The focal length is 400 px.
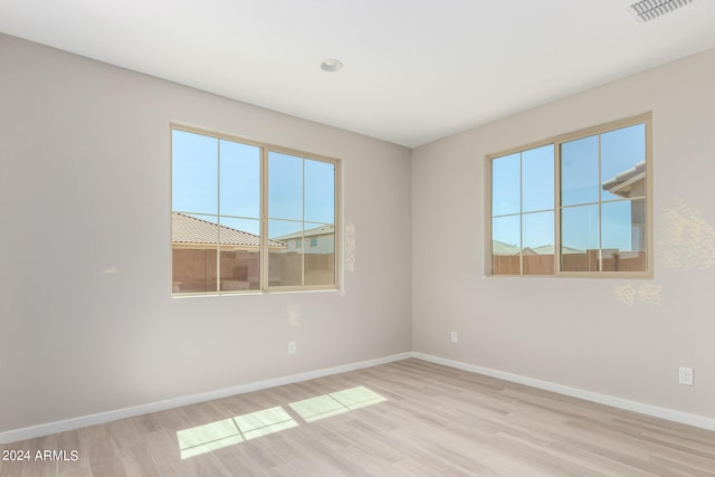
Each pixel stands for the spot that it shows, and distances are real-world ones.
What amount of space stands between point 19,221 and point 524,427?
378cm

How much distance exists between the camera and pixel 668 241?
3.04 m

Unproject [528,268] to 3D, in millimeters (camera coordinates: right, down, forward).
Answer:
(1726, 304, 4020)

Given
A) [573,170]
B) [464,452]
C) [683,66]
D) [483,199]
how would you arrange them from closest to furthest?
[464,452]
[683,66]
[573,170]
[483,199]

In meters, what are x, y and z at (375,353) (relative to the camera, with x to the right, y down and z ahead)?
(0.22, 1.38, 4.78)

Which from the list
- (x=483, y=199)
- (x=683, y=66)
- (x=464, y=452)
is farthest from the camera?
(x=483, y=199)

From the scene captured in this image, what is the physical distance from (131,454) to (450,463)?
1946 millimetres

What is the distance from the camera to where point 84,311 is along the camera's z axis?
9.52ft

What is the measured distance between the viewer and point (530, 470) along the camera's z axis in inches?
88.8

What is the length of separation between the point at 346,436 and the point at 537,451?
122cm

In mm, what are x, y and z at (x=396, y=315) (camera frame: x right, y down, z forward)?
(485, 970, 5023)

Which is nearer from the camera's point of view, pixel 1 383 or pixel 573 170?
pixel 1 383

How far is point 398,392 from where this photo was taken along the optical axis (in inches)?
145

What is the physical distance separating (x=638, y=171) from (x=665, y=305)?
3.58 ft

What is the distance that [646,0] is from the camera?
91.8 inches

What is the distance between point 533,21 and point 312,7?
1404 millimetres

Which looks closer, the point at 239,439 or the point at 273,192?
the point at 239,439

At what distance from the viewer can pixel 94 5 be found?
2393 millimetres

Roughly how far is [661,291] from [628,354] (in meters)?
0.57

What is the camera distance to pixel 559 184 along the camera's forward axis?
380cm

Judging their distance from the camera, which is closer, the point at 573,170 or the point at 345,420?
the point at 345,420

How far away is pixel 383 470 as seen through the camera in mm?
2271

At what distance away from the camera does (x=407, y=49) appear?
288cm
